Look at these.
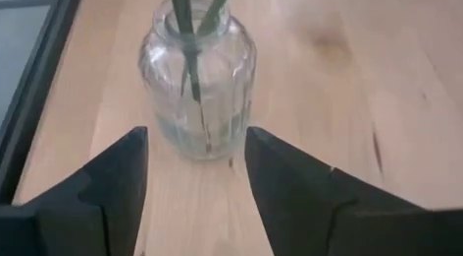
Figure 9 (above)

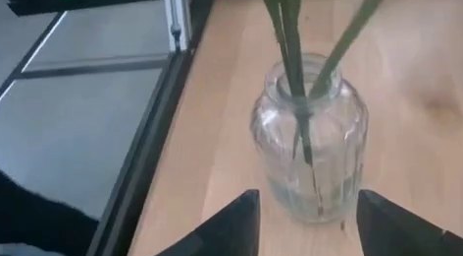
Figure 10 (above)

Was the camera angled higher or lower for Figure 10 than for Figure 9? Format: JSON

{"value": "higher"}

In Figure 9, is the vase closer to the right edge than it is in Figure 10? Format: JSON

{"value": "no"}

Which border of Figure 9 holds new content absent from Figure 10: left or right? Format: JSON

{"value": "right"}

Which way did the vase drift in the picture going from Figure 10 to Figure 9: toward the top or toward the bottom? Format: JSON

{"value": "toward the top"}

